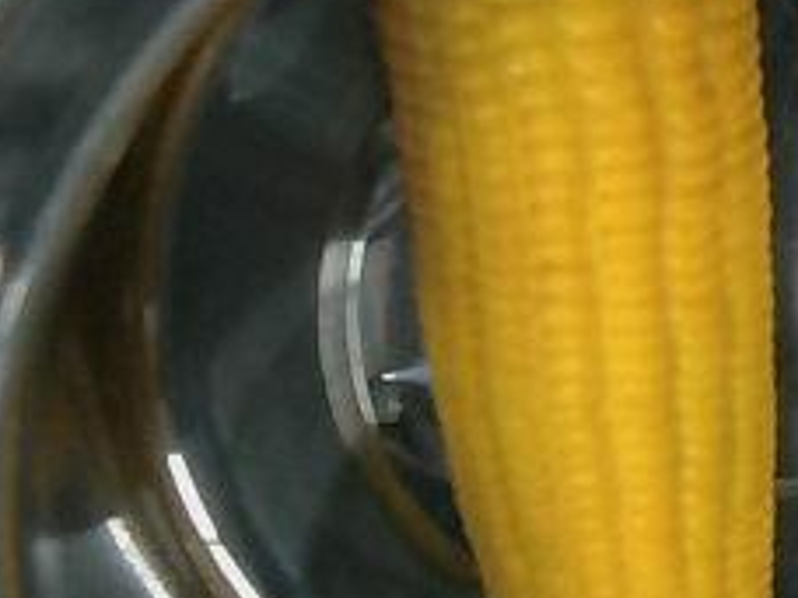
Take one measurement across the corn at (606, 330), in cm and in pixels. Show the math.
Real span ≈ 4.8 cm
Opposite edges: (427, 346), (773, 317)
Apparent span = sqrt((773 - 427)^2 + (346 - 317)^2) = 347 px
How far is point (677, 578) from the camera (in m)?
0.230
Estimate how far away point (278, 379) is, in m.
0.250
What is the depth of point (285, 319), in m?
0.249
